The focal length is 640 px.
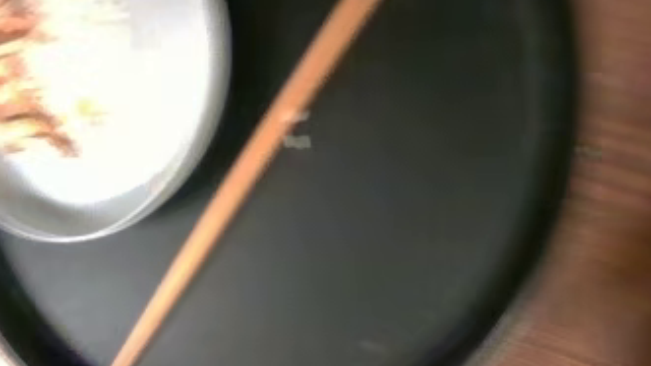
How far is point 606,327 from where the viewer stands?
0.888ft

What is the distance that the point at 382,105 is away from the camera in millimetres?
299

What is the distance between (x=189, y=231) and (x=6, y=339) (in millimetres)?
133

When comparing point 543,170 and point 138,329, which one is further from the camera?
point 138,329

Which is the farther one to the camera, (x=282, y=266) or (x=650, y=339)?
(x=282, y=266)

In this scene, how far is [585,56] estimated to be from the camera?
0.272 metres

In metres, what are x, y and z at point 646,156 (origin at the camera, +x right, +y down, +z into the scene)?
(0.135, -0.011, 0.264)

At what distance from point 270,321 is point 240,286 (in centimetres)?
2.3

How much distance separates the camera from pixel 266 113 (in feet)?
1.046

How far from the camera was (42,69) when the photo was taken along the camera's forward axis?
0.356 m

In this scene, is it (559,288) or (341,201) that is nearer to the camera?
(559,288)

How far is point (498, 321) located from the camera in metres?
0.279

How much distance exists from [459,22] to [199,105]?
0.431 ft

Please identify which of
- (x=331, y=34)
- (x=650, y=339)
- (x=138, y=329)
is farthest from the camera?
(x=138, y=329)

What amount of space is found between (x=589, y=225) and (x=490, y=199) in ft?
0.141

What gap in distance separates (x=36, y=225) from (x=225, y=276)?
0.116 metres

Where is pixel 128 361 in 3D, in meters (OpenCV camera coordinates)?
(-0.106, 0.096, 0.350)

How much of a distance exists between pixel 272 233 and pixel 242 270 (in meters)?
0.025

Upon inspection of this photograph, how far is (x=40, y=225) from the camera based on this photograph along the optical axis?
0.359m

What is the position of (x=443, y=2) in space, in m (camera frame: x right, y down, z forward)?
(0.054, -0.082, 0.289)

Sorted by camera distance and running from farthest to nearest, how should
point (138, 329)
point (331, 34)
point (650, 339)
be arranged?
1. point (138, 329)
2. point (331, 34)
3. point (650, 339)

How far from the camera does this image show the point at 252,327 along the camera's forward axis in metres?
0.324

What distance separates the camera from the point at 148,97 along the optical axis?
0.338 meters
